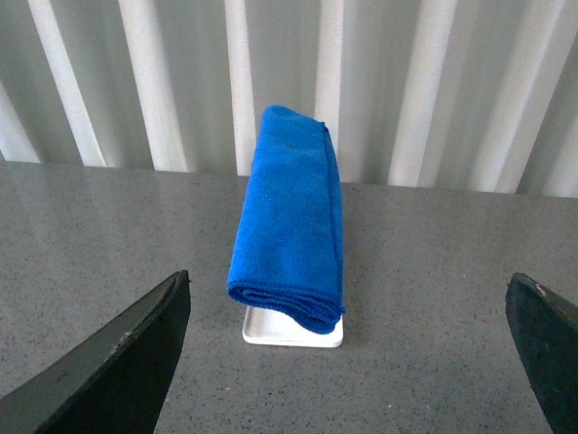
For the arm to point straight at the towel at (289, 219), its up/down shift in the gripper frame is 11.7cm down.
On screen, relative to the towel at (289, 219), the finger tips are lower.
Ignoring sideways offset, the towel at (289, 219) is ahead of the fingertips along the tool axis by 22.0cm.
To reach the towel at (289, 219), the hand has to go left.
